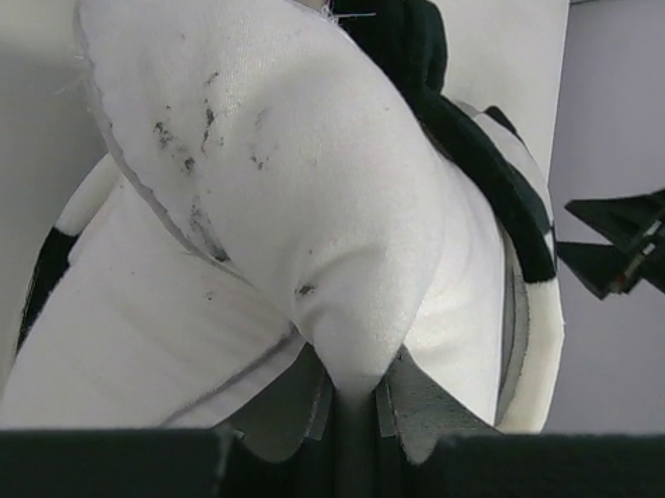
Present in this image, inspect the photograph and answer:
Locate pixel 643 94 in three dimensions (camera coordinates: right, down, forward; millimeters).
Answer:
(503, -251, 867)

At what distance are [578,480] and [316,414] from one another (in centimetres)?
5.5

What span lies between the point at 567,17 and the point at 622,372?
58.3cm

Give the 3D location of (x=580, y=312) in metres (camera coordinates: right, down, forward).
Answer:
(0.424, 0.108, 0.921)

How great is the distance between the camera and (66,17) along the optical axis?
0.325 metres

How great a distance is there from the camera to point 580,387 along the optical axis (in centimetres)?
91.5

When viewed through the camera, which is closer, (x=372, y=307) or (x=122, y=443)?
(x=122, y=443)

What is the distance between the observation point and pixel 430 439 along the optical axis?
69 millimetres

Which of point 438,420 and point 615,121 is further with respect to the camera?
point 615,121

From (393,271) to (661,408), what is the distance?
0.899 meters

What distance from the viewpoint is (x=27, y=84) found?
1.038 ft

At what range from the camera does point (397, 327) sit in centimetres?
11.4

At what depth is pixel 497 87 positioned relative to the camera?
0.705m

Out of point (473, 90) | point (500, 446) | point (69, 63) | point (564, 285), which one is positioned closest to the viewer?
point (500, 446)

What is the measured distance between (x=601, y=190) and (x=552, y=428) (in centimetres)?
42.4

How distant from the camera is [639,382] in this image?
0.853 meters

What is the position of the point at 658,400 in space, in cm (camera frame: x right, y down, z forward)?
(51.3, 23.8, 82.9)

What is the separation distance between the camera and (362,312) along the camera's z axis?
114mm

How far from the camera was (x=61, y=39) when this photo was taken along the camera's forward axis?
0.325 m

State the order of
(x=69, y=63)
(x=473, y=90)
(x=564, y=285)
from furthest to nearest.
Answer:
1. (x=564, y=285)
2. (x=473, y=90)
3. (x=69, y=63)

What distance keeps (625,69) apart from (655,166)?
0.172m

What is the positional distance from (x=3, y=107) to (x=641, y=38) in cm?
92.4

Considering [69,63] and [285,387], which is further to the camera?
[69,63]
